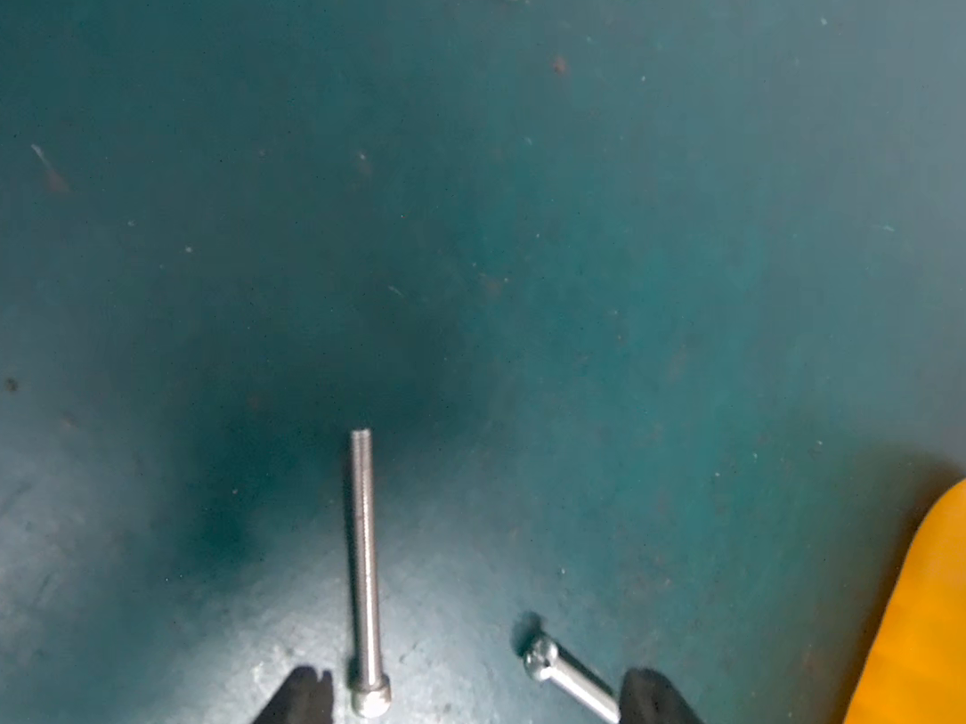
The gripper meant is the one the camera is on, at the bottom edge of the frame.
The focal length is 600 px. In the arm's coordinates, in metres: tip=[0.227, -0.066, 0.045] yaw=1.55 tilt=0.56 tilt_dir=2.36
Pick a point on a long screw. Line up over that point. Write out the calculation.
Long screw: at (367, 571)
Spot straight below the gripper: (414, 610)
Gap right in the image ≈ -0.010 m
Gap up in the image ≈ 0.011 m
Image right, in the arm's axes = (cos(yaw), sin(yaw)) = (cos(1.55), sin(1.55)) = (0.021, 1.000)
Image up, in the arm's axes = (-sin(yaw), cos(yaw)) = (-1.000, 0.021)
Move = gap right × image right + gap up × image up = -0.010 × (0.021, 1.000) + 0.011 × (-1.000, 0.021) = (-0.011, -0.010) m
Target = tip + move = (0.227, -0.066) + (-0.011, -0.010) = (0.216, -0.076) m
Length of the move = √((-0.011)² + (-0.010)²) = 0.015 m
Lined up to begin with (within 0.02 m)? 0.015 < 0.02, so yes
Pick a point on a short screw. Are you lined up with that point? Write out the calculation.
Short screw: at (569, 676)
Spot straight below the gripper: (414, 610)
Gap right in the image ≈ 0.037 m
Gap up in the image ≈ -0.021 m
Image right, in the arm's axes = (cos(yaw), sin(yaw)) = (cos(1.55), sin(1.55)) = (0.021, 1.000)
Image up, in the arm's axes = (-sin(yaw), cos(yaw)) = (-1.000, 0.021)
Move = gap right × image right + gap up × image up = 0.037 × (0.021, 1.000) + (-0.021) × (-1.000, 0.021) = (0.022, 0.037) m
Target = tip + move = (0.227, -0.066) + (0.022, 0.037) = (0.249, -0.029) m
Length of the move = √(0.022² + 0.037²) = 0.043 m
Lined up (within 0.02 m)? 0.043 ≥ 0.02, so no
